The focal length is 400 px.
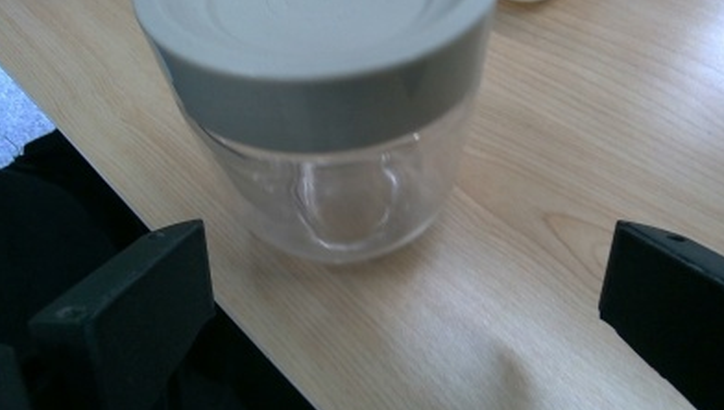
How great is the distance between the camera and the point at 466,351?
0.405 ft

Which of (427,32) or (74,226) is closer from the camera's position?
(427,32)

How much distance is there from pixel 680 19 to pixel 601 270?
17.2 centimetres

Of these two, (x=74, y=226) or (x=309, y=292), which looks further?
(x=74, y=226)

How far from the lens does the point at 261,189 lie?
0.513ft

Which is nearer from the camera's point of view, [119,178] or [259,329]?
[259,329]

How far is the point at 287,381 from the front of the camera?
0.12 meters

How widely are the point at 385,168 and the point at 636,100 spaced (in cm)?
12.3

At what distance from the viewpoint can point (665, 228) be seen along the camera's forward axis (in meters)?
0.14

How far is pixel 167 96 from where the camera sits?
195 mm

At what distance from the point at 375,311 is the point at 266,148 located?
7.1cm

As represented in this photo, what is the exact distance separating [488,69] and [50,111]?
21.2 cm

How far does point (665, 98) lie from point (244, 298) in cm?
20.2

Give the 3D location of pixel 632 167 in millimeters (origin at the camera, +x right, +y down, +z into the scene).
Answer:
(110, -15, 160)

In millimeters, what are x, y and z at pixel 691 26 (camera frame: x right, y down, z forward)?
(176, -95, 211)

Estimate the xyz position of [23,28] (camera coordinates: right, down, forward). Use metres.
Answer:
(-0.193, -0.100, 0.232)

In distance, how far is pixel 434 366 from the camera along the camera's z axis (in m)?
0.12

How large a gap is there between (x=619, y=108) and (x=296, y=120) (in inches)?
6.60

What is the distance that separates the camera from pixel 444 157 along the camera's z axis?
0.17 metres

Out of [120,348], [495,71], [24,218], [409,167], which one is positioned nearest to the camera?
[120,348]

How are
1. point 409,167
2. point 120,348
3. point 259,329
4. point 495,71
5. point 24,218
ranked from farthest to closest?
point 24,218 > point 495,71 > point 409,167 > point 259,329 > point 120,348

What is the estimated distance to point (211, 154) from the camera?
0.566ft

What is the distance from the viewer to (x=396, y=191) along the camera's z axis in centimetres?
15.7
